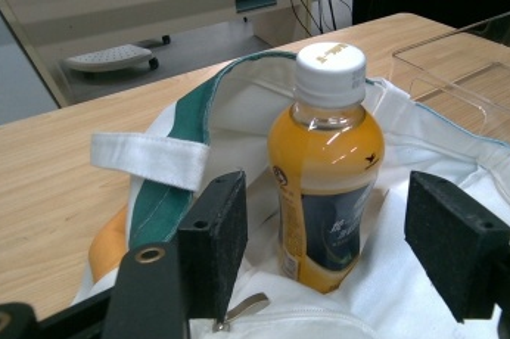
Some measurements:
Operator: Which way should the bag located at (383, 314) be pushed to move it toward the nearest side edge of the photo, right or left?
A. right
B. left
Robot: A. right
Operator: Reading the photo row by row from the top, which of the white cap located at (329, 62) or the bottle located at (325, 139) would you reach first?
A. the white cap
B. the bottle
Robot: A. the white cap
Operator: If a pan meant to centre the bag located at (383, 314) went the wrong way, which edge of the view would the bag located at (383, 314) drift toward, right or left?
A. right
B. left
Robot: A. right
